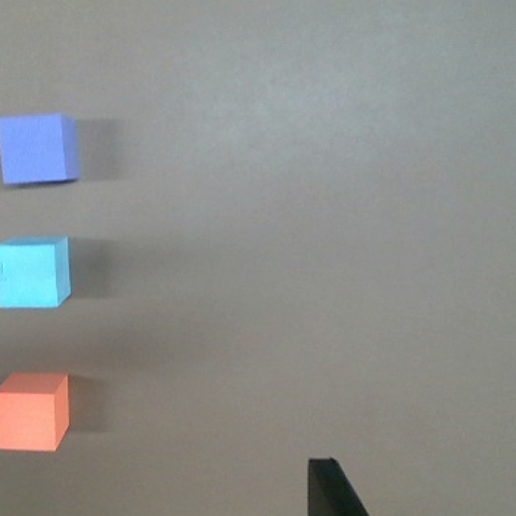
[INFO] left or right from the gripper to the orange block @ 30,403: Left
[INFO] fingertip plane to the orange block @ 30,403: 39.4 cm
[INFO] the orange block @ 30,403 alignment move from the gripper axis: Left 13.4 cm and down 12.8 cm
